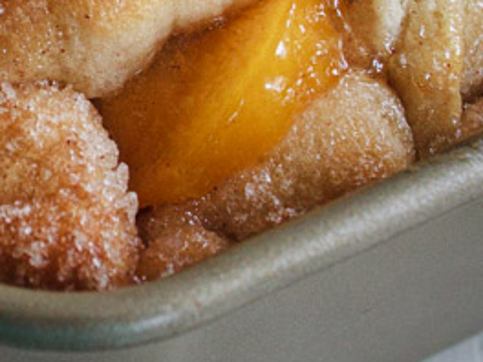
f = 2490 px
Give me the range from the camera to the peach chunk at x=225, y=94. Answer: 31.8 centimetres
